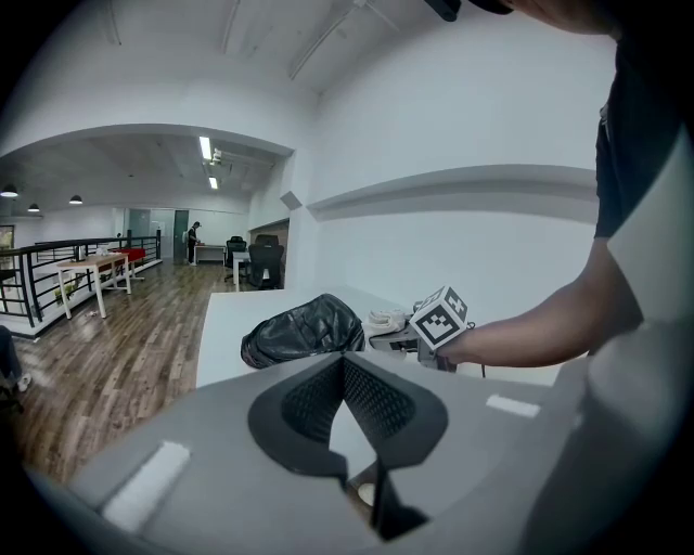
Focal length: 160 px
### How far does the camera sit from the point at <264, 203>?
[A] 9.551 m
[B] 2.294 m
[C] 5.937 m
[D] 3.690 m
D

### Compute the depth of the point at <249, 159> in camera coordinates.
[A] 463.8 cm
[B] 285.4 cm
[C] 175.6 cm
B

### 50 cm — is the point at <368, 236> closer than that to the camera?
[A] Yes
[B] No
B

